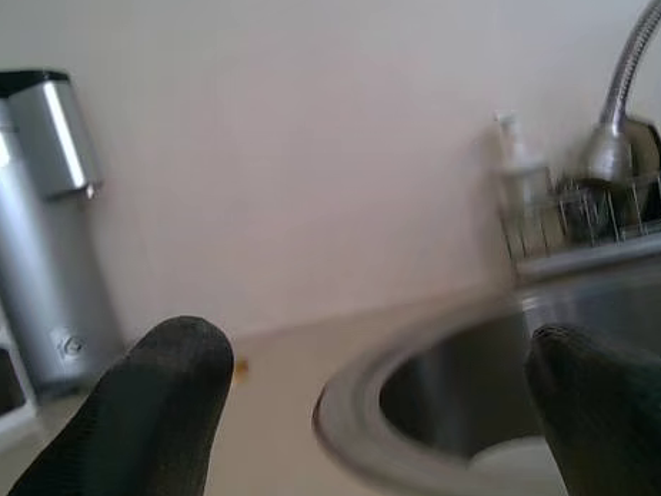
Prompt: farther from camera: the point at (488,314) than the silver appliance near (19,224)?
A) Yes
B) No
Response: B

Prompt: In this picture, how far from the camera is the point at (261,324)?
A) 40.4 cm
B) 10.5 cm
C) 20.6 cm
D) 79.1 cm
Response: D

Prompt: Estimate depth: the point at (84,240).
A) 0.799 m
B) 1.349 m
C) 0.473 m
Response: A

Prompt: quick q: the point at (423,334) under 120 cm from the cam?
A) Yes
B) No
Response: A

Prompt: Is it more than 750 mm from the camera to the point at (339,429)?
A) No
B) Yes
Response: A

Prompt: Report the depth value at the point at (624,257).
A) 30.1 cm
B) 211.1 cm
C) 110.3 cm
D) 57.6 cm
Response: D

